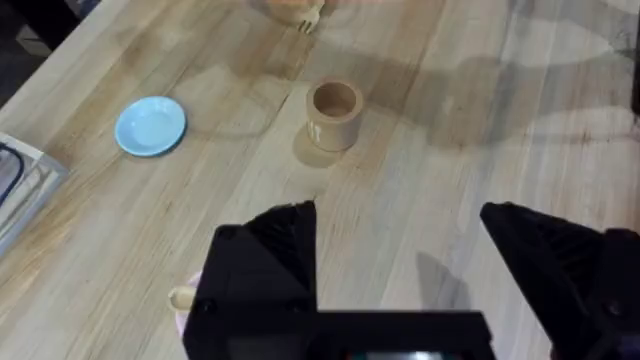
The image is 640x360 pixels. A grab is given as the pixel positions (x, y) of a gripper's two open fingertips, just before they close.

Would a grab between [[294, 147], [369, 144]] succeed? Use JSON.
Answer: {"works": false, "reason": "slips"}

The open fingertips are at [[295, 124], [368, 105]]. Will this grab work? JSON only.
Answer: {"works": true}

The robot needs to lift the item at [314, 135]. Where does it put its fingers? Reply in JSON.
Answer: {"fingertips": [[297, 115], [369, 117]]}

